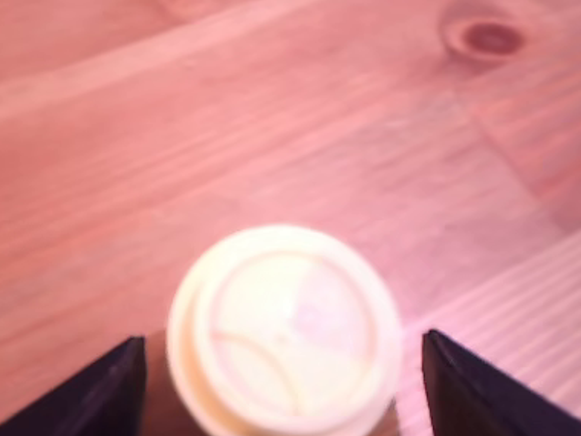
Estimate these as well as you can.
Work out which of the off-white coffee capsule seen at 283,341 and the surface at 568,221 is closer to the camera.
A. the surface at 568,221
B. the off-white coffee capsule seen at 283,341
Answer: B. the off-white coffee capsule seen at 283,341
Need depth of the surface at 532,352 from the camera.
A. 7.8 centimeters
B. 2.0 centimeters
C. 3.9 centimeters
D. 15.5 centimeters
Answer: D. 15.5 centimeters
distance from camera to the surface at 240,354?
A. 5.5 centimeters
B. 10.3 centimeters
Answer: B. 10.3 centimeters
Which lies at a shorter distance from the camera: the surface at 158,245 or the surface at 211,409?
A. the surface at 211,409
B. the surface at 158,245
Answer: A. the surface at 211,409
